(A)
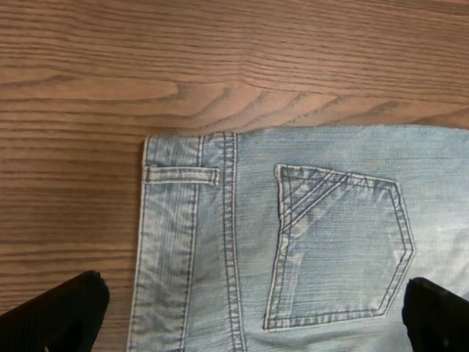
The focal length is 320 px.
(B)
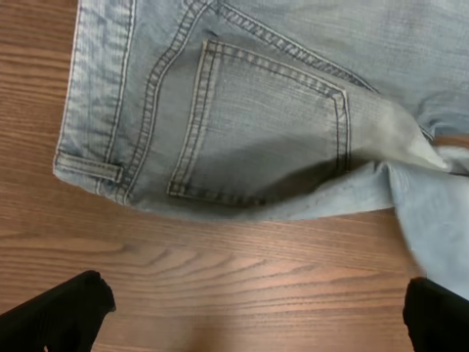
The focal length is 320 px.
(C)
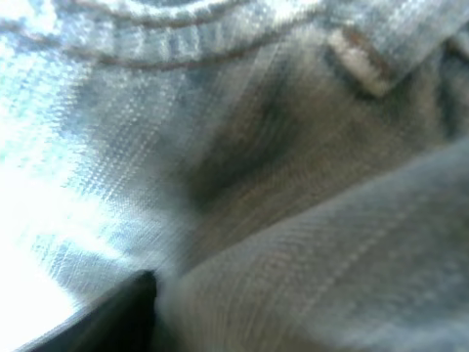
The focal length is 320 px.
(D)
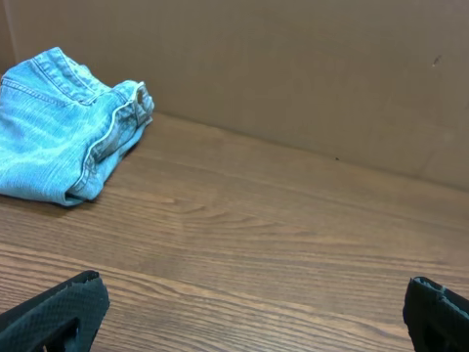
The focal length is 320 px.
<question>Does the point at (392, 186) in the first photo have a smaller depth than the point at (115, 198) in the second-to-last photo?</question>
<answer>no</answer>
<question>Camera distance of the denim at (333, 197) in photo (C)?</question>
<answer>approximately 102 millimetres</answer>
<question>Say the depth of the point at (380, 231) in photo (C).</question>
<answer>approximately 92 millimetres</answer>
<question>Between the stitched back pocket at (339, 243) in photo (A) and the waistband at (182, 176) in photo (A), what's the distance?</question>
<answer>approximately 141 millimetres</answer>
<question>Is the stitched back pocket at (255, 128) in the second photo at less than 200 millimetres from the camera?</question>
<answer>no</answer>
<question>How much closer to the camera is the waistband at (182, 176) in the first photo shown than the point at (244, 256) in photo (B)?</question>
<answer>61 millimetres</answer>
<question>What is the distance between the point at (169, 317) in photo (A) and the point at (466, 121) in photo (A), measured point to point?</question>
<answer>approximately 308 millimetres</answer>
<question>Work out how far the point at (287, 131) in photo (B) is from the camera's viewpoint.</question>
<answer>approximately 269 millimetres</answer>
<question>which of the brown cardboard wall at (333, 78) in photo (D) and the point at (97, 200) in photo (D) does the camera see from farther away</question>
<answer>the brown cardboard wall at (333, 78) in photo (D)</answer>
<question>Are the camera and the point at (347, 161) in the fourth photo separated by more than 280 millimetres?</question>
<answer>yes</answer>
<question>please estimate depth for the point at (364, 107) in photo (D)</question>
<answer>approximately 558 millimetres</answer>
